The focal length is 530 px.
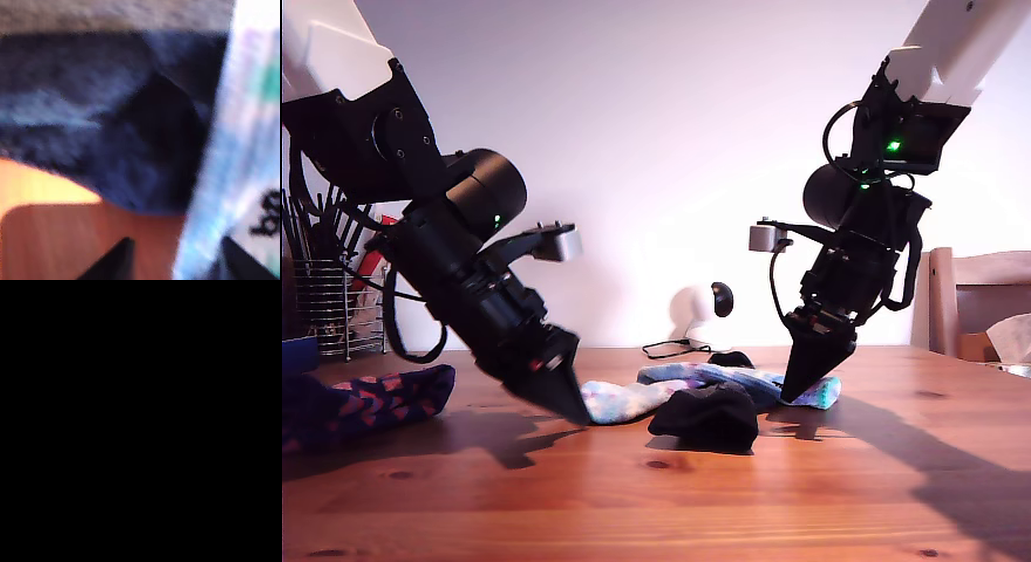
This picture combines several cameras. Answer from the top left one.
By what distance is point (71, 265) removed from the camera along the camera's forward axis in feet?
0.479

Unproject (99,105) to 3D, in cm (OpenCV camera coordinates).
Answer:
(-1.0, -0.9, 13.7)

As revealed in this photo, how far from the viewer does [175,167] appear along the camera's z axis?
13.4 cm

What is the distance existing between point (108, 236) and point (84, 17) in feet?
0.199

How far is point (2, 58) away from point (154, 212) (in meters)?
0.056

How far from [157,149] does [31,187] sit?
0.039 metres

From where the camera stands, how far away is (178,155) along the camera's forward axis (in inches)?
5.28

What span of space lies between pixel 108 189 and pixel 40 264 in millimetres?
28

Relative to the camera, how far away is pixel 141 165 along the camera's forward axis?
0.441 ft

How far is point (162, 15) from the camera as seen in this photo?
0.478 ft

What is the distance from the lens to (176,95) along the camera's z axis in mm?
136

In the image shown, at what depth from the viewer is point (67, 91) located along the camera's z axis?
5.38 inches

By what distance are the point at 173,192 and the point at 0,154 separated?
4.8 centimetres

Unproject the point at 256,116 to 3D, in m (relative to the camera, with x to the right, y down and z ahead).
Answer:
(0.028, -0.006, 0.129)

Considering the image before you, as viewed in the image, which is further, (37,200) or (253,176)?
(37,200)

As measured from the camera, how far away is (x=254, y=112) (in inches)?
5.07

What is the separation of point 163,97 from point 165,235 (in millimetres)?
39

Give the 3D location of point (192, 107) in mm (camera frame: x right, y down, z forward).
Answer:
(13, -8, 135)

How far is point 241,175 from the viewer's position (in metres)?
0.128
